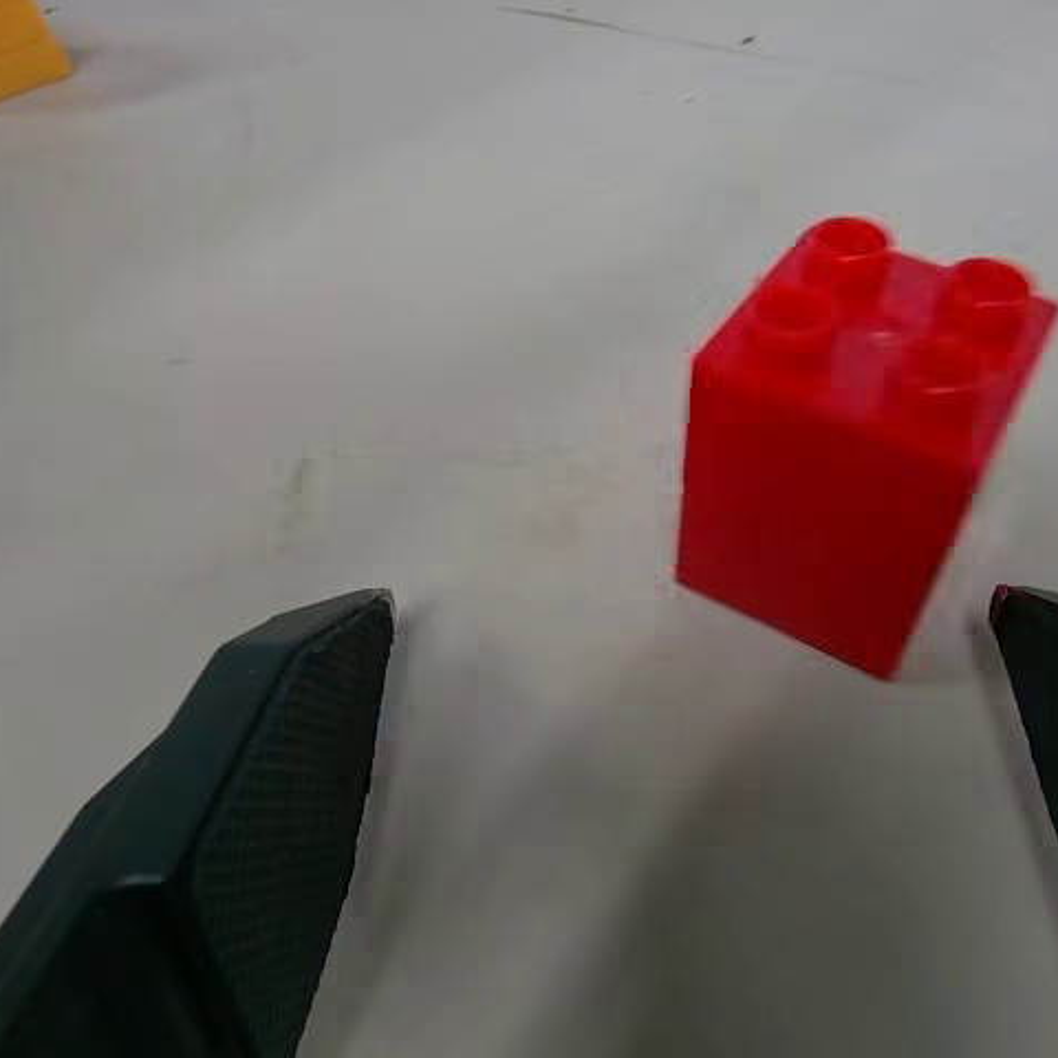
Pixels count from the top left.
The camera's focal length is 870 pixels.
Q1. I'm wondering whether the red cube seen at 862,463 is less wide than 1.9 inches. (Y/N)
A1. Y.

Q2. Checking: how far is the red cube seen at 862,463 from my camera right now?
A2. 9 centimeters.

